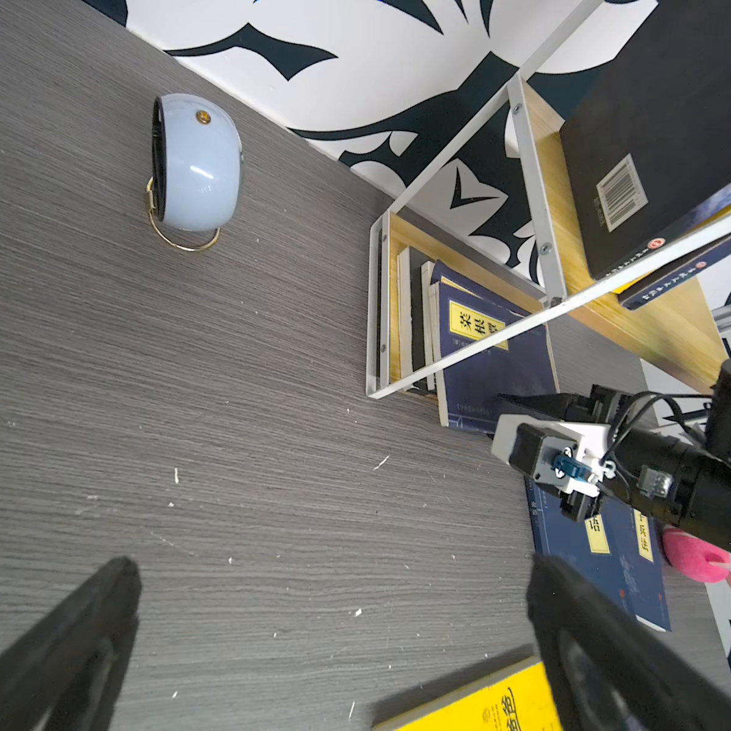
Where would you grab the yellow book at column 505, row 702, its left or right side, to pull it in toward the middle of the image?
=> left
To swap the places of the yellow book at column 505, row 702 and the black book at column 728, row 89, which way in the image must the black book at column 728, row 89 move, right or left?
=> left
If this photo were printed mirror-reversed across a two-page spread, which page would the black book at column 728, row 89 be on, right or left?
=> left
